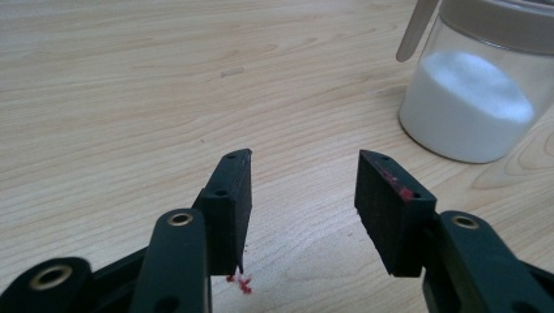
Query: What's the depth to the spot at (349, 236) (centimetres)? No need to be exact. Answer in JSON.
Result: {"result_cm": 15}
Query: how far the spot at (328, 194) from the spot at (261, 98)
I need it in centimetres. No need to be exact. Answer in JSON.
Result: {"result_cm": 10}
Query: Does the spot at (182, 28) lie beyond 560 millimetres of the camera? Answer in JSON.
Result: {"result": false}
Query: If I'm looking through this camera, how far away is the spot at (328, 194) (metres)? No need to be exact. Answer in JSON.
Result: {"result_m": 0.16}
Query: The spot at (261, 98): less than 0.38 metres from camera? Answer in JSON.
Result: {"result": true}
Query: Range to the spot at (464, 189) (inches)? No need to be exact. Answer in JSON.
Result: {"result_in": 7}
